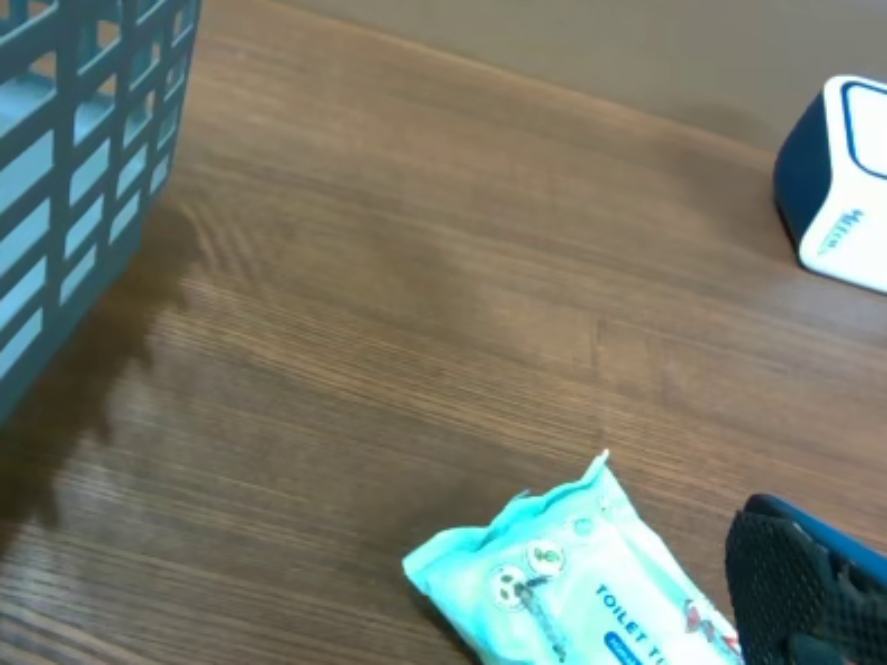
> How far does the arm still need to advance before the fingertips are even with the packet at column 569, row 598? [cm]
approximately 8.5 centimeters
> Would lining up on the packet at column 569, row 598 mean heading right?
yep
